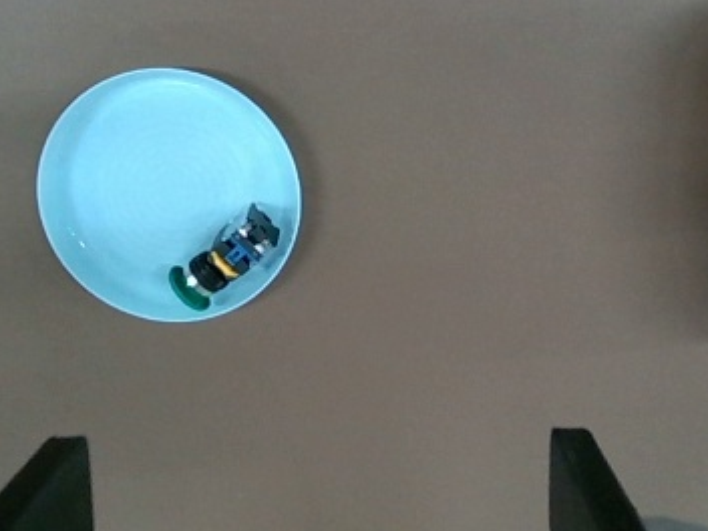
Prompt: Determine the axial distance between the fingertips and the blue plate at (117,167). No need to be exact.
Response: around 39cm

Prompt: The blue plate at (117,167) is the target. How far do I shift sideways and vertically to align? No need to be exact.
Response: 17cm to the left and 2cm up

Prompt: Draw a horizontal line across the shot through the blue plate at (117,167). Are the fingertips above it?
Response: no

